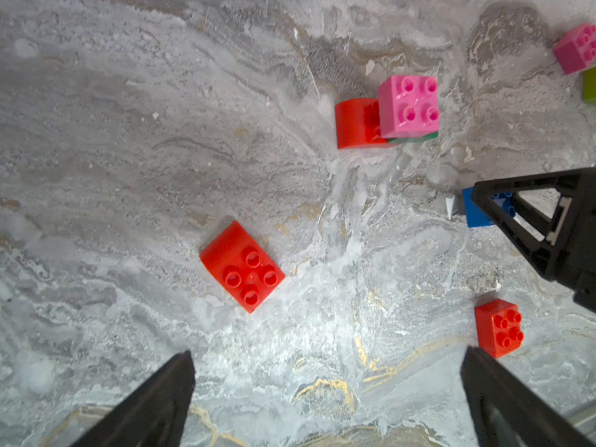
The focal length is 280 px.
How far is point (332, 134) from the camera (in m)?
0.212
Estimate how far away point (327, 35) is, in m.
0.211
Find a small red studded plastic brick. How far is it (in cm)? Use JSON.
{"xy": [237, 263], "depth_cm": 17.2}
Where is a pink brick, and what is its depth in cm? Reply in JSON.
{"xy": [406, 93], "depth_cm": 16.5}
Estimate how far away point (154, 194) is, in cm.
17.4
